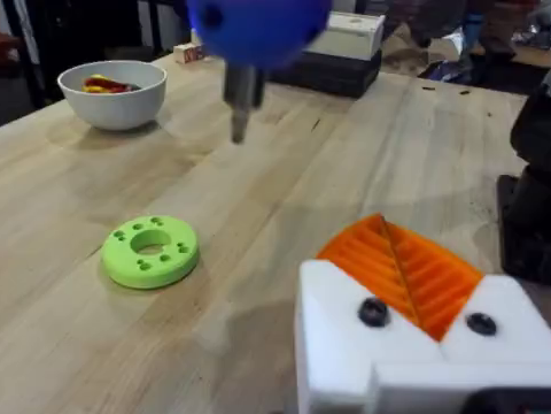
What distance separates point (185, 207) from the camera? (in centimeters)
Depth: 48.3 cm.
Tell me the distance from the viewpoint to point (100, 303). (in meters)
Somewhere near 0.363 m.
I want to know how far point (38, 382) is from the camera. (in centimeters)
30.1 cm.
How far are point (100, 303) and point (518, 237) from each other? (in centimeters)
~42.1 cm
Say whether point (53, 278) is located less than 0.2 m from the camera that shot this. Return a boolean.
false
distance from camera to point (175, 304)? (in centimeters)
The depth is 36.5 cm.
